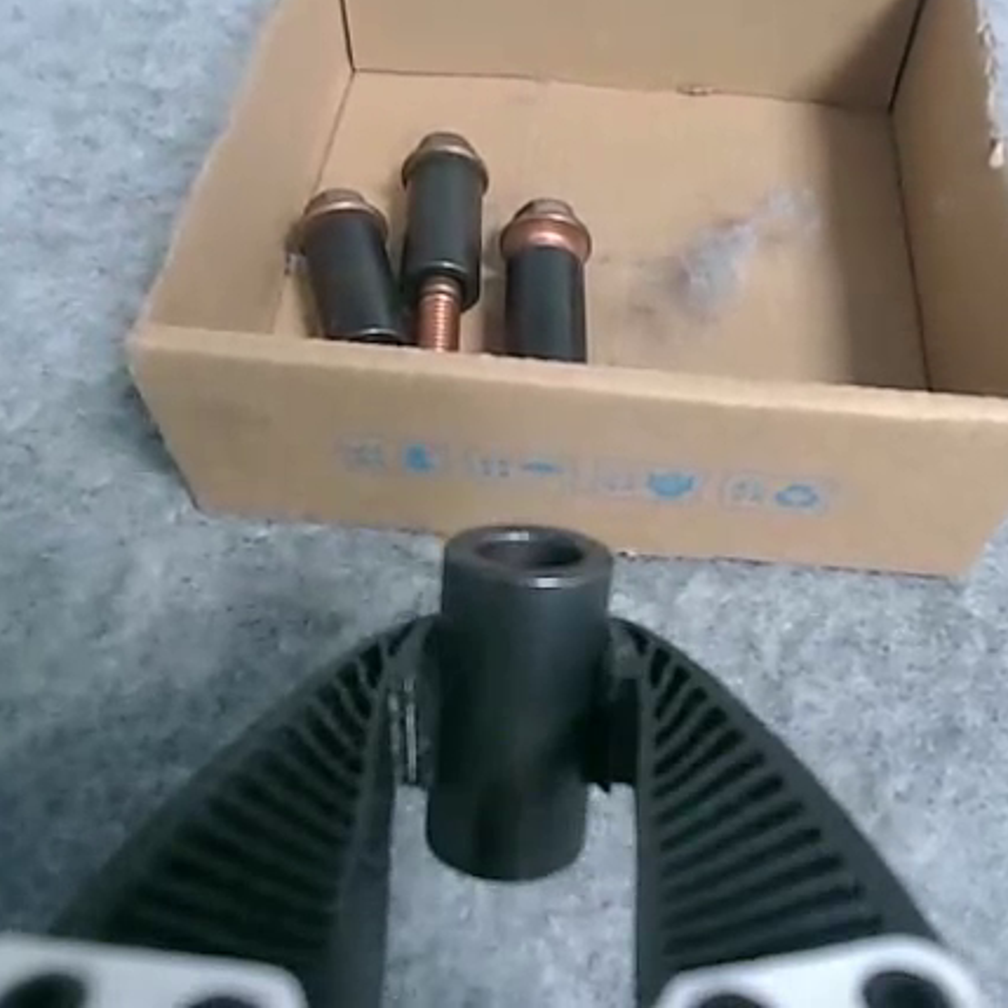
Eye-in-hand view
Along its longest axis, how long is the black sleeve?
About 1.6 inches
Do you know how wide the black sleeve is?
About 0.8 inches
What's the distance from my viewpoint to the black sleeve?
About 4.5 inches
distance from the black sleeve @ (518, 659) to the cardboard box @ (595, 480)?
About 3.0 inches
Please report the distance between the lens and the cardboard box.
About 7.3 inches
